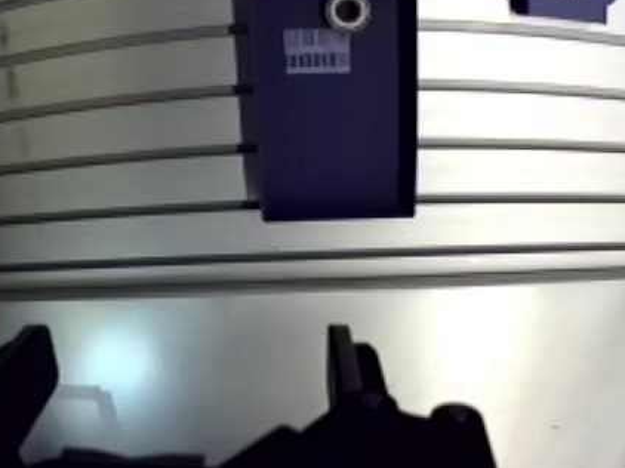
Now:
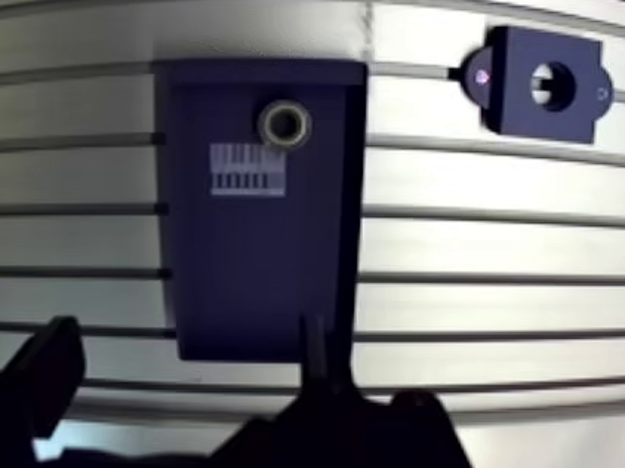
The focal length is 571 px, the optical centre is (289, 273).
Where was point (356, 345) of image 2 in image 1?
[418, 208]
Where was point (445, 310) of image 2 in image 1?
[492, 173]
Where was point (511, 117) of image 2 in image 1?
[535, 1]
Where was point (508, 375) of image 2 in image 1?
[551, 236]
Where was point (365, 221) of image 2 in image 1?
[420, 93]
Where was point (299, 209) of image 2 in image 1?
[363, 84]
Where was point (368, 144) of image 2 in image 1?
[419, 26]
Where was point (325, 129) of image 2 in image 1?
[381, 13]
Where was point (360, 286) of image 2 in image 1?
[420, 152]
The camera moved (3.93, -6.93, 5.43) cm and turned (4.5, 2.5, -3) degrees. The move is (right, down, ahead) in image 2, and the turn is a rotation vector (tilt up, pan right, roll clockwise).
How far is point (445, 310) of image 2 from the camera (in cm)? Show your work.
Match in image 1: (492, 173)
Lens distortion: too large to triangulate
Depth ≈ 42.6 cm
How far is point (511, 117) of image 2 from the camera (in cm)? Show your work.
Match in image 1: (535, 1)
Lens distortion: too large to triangulate
Depth ≈ 34.5 cm
